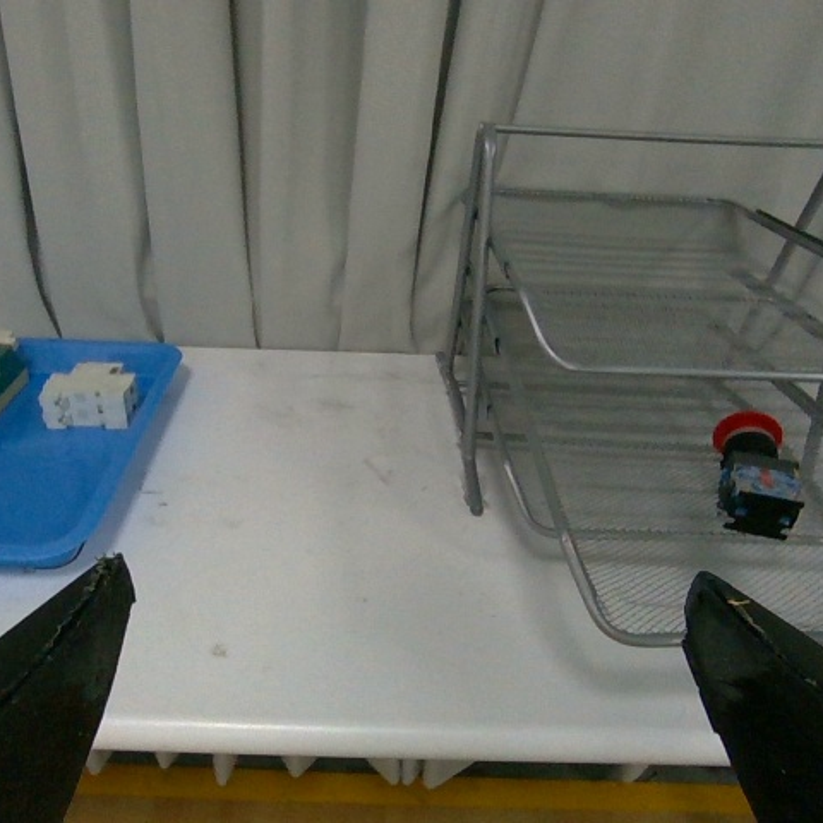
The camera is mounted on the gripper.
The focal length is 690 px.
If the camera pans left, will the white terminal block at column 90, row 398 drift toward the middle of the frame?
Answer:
yes
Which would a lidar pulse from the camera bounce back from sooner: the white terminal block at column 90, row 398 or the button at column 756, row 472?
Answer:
the button
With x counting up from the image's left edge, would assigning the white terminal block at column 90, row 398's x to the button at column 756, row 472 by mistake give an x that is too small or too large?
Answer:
too small
